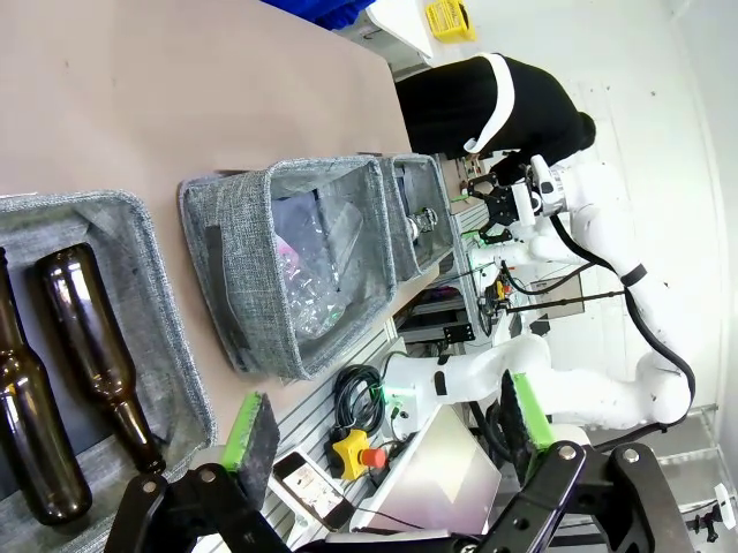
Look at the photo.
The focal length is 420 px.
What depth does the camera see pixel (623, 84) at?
Approximately 271.3 cm.
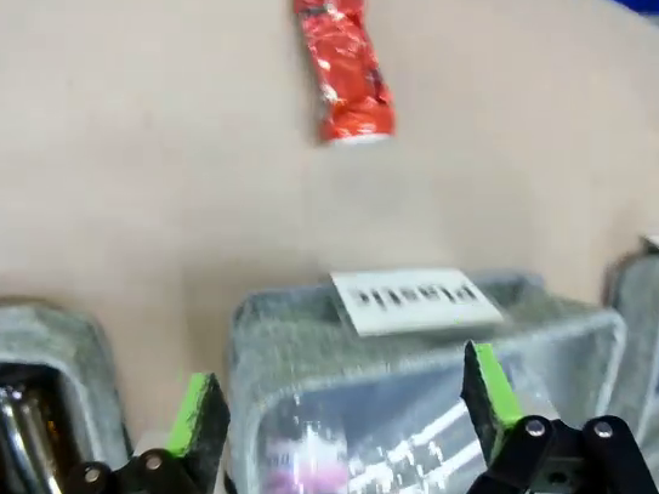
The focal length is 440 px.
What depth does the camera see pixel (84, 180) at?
Approximately 27.1 cm.
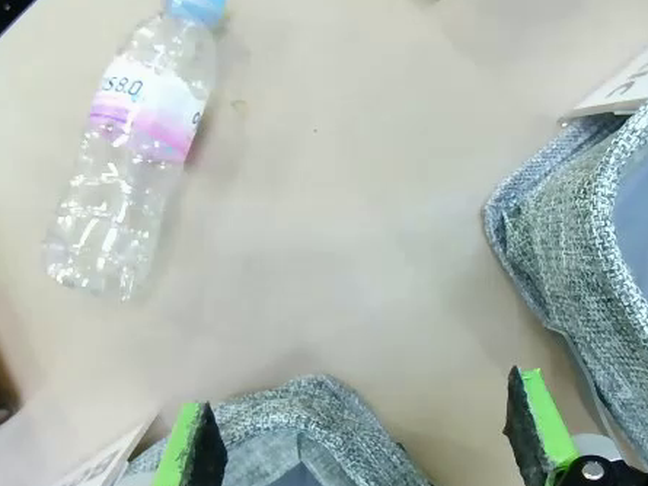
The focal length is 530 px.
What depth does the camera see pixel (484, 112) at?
Approximately 24.9 cm.
